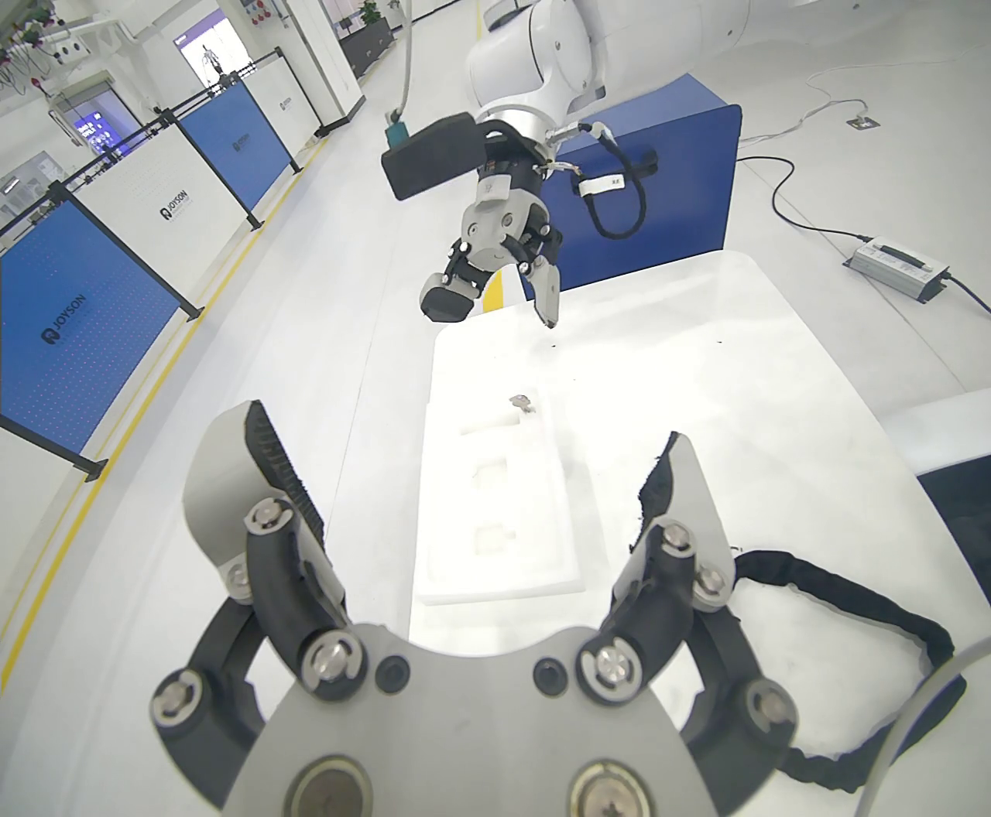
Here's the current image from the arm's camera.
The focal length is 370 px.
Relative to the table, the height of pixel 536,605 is 0.000 m.
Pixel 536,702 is 0.405 m above the table.
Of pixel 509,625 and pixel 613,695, pixel 613,695 is higher.
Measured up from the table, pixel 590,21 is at 0.412 m.
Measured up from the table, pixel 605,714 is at 0.402 m.
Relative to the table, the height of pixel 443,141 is 0.407 m.
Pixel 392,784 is 0.414 m above the table.
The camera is 0.472 m above the table.
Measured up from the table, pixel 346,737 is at 0.415 m.
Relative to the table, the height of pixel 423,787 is 0.413 m.
